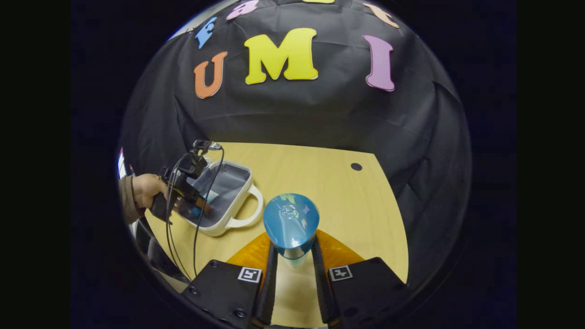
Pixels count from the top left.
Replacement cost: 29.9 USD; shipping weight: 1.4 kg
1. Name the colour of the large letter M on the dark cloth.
The letter M is yellow.
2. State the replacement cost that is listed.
The replacement cost is 29.9 USD.
3. How far is the point near x=291, y=222 away from the point near x=321, y=173?
~51.8 cm
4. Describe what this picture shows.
A gripper holds a rounded object over a light wooden table, while a hand holds another device near a white container with a handle, in front of a dark cloth with colourful letters on it.
5. Does the point near x=291, y=222 lie farther from the camera than the point near x=321, y=173? (Y/N)
N
